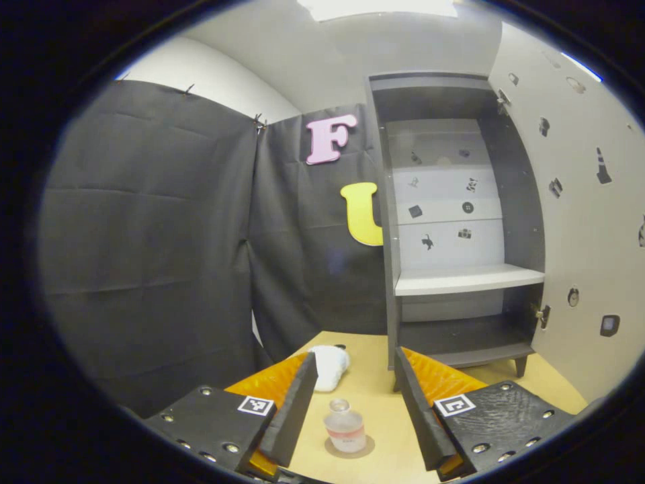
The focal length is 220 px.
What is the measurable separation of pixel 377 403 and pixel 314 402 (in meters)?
0.174

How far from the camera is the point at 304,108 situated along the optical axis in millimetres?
2496

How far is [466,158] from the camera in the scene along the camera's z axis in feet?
1.977

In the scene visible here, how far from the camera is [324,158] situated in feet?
3.542

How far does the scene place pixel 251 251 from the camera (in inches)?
45.09

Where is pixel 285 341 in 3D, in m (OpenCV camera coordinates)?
(-0.231, 0.634, 1.084)

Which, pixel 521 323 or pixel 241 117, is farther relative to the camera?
pixel 241 117

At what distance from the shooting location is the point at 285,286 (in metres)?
1.080

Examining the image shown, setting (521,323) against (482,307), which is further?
(482,307)

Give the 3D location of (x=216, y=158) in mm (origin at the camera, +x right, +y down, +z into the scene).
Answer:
(-598, -509, 988)

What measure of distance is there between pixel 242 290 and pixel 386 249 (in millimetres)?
891

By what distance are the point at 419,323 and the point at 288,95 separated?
3.052 metres

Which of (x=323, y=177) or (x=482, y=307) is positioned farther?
(x=323, y=177)

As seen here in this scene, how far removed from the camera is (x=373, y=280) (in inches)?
35.61

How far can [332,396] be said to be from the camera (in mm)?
459

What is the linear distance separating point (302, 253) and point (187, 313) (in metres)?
0.651

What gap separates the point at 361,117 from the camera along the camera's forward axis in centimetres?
102.8

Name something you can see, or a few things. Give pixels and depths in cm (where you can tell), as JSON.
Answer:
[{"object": "cabinet", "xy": [451, 222], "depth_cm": 62.6}, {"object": "coaster", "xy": [367, 448]}, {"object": "tabletop", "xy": [554, 386]}, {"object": "white cloth", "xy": [329, 366], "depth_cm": 52.0}]
